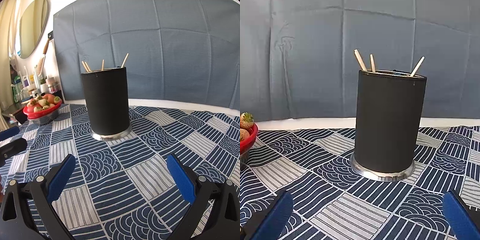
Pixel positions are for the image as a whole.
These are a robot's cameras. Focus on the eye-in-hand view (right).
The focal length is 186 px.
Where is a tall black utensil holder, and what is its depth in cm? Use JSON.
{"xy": [387, 122], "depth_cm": 25.7}
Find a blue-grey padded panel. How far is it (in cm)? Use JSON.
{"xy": [367, 18], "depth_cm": 42.1}
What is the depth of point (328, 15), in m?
0.40
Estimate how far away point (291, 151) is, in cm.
34.7
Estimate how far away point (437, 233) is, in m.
0.19
